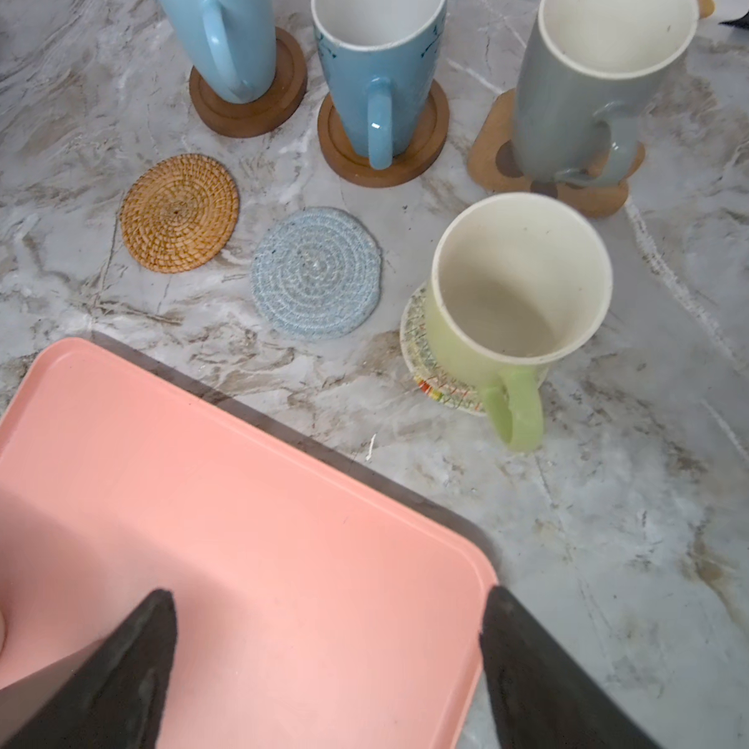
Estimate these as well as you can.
Guess how far the handle at [381, 87] is from the lens. Report lengths in mm. Leave out the unit.
253

With 240 millimetres more along my pointing direction, would I still be short of the cream-lined cup at [527, 263]?
no

Under 630 millimetres from my fingertips to the dark grey mug at [572, 128]?
yes

Left/right offset of the cream-lined cup at [527, 263] with respect to the end effector? Report lengths in mm. Leave out the unit. Count right as positive.
116

Say the move that gets the fingers lined up with the handle at [381, 87]. Report lengths in mm. Leave out the unit. Positive means right and down.
35, -117

Say whether I should move up or down, in my camera's view, to point at the cream-lined cup at [527, 263].
up

